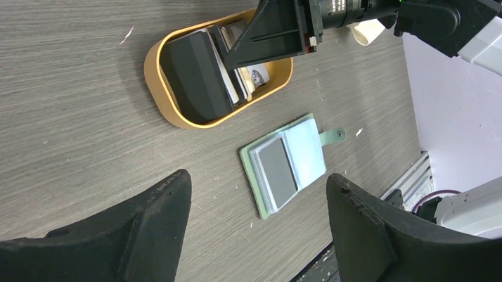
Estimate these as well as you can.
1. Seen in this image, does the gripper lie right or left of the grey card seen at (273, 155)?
left
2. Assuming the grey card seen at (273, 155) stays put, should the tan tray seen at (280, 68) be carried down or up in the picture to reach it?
down
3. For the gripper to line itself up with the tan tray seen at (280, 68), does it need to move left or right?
right
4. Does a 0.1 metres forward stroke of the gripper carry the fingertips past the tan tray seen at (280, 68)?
nope
